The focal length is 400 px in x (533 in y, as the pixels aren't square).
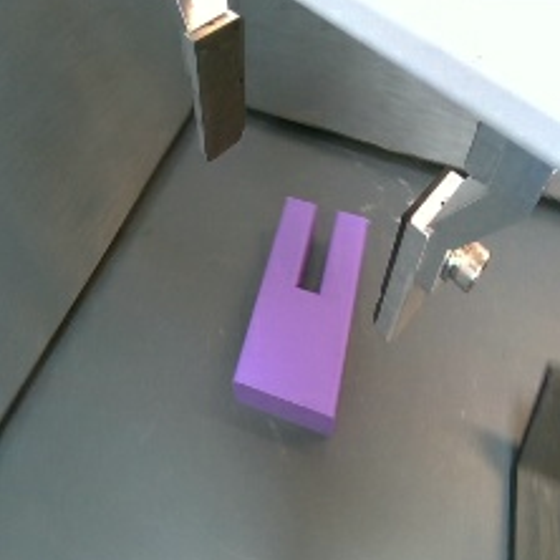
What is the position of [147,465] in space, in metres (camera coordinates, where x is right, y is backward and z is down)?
(-0.067, -0.196, 0.070)

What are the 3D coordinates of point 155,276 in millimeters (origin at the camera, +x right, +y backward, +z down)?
(-79, -249, -2)

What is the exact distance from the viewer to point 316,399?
0.191m

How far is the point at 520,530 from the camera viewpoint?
0.176m

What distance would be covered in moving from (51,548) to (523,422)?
0.239m

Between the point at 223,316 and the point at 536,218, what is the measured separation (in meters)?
0.216

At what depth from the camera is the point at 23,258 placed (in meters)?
0.215

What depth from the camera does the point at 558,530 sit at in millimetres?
176

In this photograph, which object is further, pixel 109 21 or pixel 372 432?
pixel 109 21

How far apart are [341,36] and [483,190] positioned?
0.744ft

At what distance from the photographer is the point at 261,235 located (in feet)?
0.869

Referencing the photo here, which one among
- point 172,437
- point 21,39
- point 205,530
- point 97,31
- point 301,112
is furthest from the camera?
point 301,112

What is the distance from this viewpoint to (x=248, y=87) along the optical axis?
314mm

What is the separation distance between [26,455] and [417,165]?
0.282 metres

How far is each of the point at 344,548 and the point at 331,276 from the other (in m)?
0.105

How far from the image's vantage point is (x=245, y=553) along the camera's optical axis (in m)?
0.178

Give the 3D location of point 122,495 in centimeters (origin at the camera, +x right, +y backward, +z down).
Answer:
(-7.8, -18.9, 8.0)

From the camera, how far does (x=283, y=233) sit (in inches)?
9.38

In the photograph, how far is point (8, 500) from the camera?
18.8 centimetres

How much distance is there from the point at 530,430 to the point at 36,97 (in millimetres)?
296

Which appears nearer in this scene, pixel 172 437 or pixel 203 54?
pixel 203 54

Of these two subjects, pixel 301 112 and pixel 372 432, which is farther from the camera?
pixel 301 112

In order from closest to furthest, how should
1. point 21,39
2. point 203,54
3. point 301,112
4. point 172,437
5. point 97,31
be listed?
1. point 203,54
2. point 172,437
3. point 21,39
4. point 97,31
5. point 301,112
